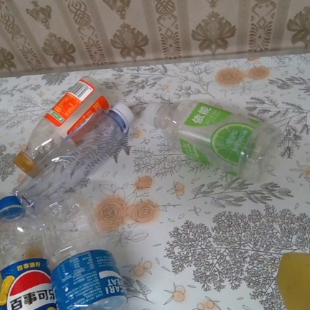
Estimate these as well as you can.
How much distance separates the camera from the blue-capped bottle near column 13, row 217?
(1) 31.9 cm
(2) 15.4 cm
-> (1) 31.9 cm
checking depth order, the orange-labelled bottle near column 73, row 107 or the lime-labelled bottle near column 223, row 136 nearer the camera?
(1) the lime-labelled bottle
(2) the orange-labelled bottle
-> (1) the lime-labelled bottle
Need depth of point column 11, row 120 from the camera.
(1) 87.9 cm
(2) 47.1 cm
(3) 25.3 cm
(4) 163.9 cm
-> (2) 47.1 cm
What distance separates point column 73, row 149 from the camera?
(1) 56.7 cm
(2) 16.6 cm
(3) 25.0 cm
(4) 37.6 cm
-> (4) 37.6 cm
